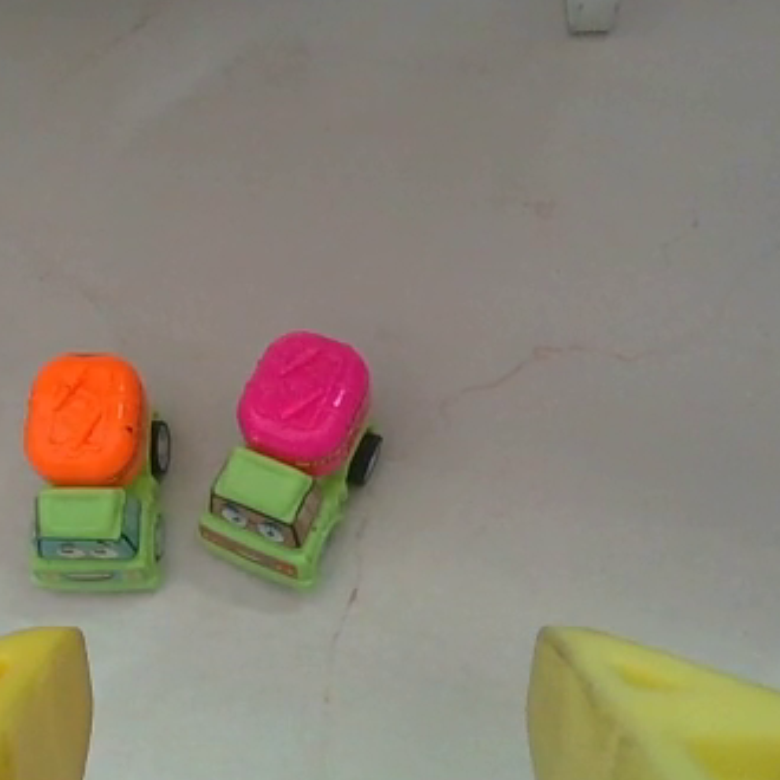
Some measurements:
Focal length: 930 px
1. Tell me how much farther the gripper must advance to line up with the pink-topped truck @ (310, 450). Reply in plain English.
The remaining forward travel before the fingers are even with the pink-topped truck @ (310, 450) is 3.7 inches.
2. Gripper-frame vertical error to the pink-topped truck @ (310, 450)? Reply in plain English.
In the tool frame, the vertical correction needed to align with the pink-topped truck @ (310, 450) is 1.4 inches down.
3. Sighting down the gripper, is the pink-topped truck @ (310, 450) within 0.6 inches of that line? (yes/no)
No
